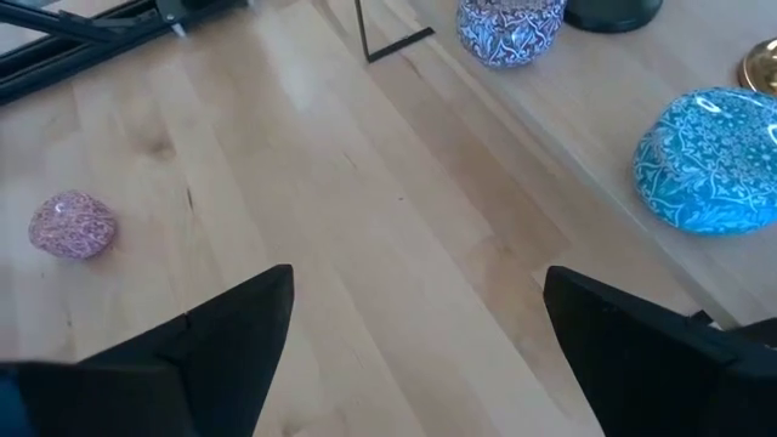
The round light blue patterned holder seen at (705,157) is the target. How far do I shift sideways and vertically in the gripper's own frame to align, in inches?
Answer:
It's 4.7 inches to the right and 0.9 inches up in the gripper's frame.
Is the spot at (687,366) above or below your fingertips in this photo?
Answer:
The spot at (687,366) appears below the fingertips in the photo.
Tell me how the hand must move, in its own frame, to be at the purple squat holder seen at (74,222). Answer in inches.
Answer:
Measured from the fingertips in the gripper frame, the purple squat holder seen at (74,222) lies 11.9 inches to the left, 3.0 inches down and 9.5 inches forward.
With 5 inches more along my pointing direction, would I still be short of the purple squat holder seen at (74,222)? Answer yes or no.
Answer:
yes
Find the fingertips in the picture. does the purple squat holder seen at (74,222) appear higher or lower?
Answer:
The purple squat holder seen at (74,222) is higher in the picture.
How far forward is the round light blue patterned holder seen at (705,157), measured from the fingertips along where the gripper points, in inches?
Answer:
2.4 inches in the pointing direction.
